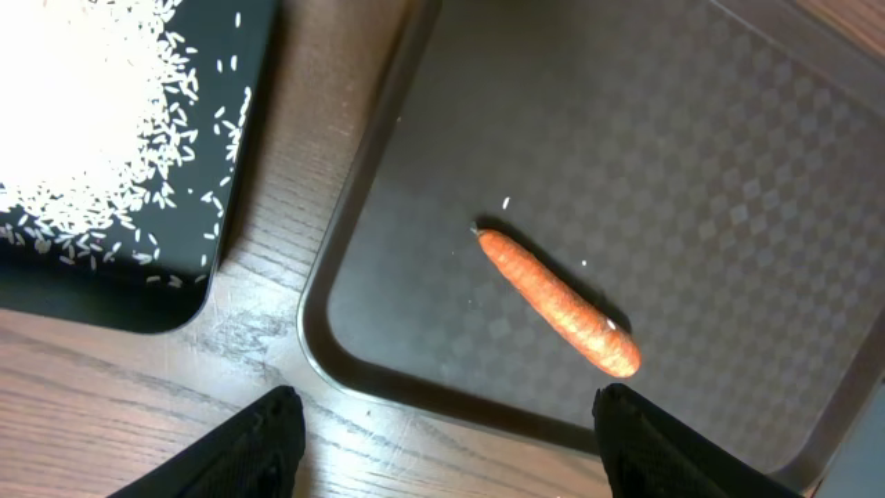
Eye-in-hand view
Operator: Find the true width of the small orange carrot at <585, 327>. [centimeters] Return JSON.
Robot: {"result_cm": 2.1}
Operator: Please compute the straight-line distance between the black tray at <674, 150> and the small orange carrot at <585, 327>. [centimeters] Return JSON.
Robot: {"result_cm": 12.1}
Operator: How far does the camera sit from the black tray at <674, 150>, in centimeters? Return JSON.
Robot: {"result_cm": 27.2}
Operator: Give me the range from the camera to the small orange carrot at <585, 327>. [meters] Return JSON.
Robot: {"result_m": 0.259}
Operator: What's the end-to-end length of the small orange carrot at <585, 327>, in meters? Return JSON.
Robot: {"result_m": 0.127}
